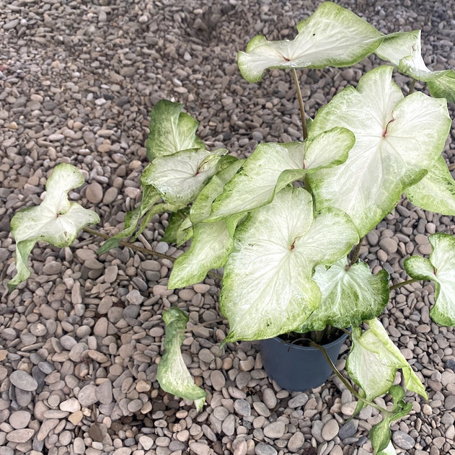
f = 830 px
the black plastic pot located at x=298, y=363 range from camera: 138 cm
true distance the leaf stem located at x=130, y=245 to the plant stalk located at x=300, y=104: 34 cm
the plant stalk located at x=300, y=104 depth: 117 cm
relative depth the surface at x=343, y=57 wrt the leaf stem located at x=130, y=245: -19 cm
